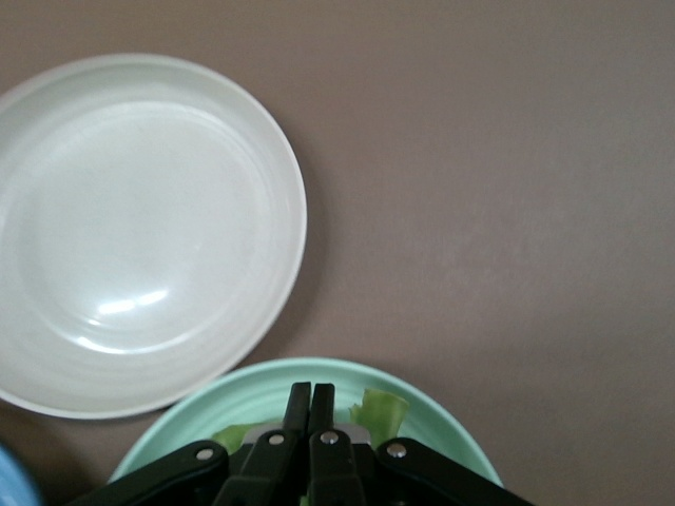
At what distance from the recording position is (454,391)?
218 mm

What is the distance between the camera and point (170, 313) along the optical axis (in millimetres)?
218

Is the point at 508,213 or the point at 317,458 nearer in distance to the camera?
the point at 317,458

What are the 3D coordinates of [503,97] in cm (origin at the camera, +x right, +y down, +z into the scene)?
(10.6, -10.2, 26.4)

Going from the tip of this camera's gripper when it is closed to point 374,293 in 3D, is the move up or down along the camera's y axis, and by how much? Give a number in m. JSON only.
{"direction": "up", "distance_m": 0.038}

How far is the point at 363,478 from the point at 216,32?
0.277 m

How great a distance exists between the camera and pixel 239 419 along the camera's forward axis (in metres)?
0.199

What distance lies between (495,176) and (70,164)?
252 millimetres

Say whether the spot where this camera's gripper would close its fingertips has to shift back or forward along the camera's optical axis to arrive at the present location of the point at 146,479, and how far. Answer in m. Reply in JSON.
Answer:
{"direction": "back", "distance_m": 0.066}

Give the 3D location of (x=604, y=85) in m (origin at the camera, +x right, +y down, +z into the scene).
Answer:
(0.176, -0.112, 0.269)

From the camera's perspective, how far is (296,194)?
0.219m

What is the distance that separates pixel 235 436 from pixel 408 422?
82 mm

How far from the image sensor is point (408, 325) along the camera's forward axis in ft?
0.742

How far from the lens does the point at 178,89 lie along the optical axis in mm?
239

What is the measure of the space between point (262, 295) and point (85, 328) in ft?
0.309

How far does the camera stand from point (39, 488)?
19.8 cm

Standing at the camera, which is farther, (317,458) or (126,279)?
(126,279)

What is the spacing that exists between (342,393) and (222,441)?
0.195 feet

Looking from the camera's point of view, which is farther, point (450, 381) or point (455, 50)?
point (455, 50)

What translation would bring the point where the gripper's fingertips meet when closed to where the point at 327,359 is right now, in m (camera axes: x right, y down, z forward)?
(0.005, -0.009, 0.031)

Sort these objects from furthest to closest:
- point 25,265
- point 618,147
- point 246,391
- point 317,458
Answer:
point 618,147 → point 25,265 → point 246,391 → point 317,458

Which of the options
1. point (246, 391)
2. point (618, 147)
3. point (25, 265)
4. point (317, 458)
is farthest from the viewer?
point (618, 147)

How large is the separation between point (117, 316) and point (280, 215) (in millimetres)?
102

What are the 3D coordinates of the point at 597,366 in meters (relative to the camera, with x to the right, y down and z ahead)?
(0.143, 0.062, 0.224)

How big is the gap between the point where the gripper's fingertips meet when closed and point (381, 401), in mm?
31

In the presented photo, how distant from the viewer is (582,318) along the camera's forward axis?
23.0 cm

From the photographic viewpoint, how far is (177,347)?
0.693 feet
